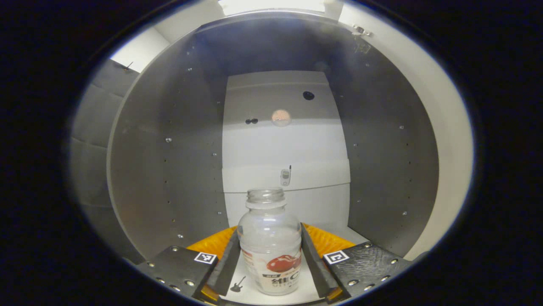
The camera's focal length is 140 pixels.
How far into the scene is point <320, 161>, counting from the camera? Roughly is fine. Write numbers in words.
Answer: Three hundred nine millimetres.
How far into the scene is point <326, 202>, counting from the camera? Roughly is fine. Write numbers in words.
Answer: Two hundred ninety-one millimetres.
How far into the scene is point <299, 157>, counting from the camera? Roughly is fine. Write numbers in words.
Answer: Three hundred twelve millimetres.
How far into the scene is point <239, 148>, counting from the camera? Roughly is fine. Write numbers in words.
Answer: Three hundred seventeen millimetres.
